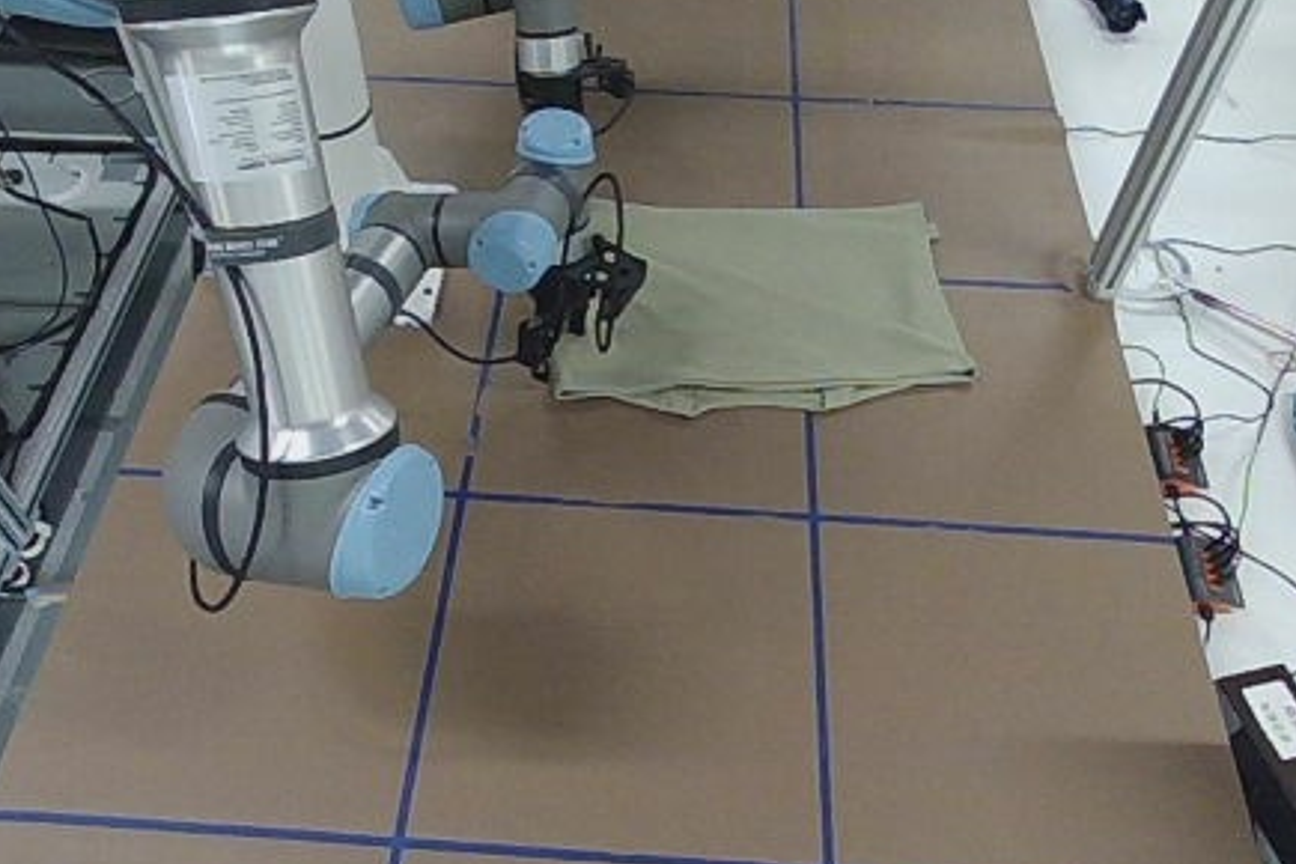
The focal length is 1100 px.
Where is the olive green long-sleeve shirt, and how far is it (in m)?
(737, 305), 1.425 m
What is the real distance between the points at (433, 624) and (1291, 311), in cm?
130.0
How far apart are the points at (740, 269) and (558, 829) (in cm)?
79.0
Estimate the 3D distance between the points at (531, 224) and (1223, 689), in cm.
85.4
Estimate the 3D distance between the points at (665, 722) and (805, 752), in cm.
13.9
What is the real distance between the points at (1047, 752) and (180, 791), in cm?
84.0
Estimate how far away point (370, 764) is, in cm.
106.5
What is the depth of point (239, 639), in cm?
115.0
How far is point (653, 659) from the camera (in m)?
1.128
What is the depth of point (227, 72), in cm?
65.0
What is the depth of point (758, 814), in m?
1.036
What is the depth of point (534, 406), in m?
1.336
